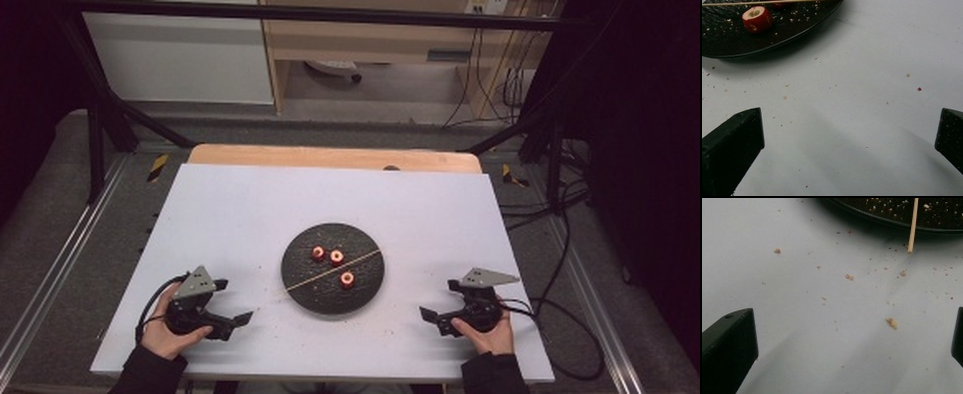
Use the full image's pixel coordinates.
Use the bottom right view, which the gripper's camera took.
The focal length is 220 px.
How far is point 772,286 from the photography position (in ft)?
0.46

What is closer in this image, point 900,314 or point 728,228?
point 900,314

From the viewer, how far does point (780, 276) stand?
5.73 inches

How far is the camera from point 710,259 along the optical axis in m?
0.15

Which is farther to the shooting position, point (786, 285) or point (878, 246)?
point (878, 246)

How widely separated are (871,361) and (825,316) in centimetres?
3.6

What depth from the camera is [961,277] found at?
159 millimetres

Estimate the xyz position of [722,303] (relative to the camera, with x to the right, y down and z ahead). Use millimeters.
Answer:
(-65, 5, 130)

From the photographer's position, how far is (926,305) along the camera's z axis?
142mm

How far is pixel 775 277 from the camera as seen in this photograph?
0.14 m

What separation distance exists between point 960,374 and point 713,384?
118mm

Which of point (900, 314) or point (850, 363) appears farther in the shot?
point (900, 314)

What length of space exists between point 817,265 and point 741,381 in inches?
3.70

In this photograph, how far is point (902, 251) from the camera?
16.9 centimetres

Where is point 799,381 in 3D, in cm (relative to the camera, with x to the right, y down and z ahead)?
(-1.6, 4.2, 10.8)

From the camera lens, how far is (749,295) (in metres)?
0.14

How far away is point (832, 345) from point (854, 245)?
0.271 feet
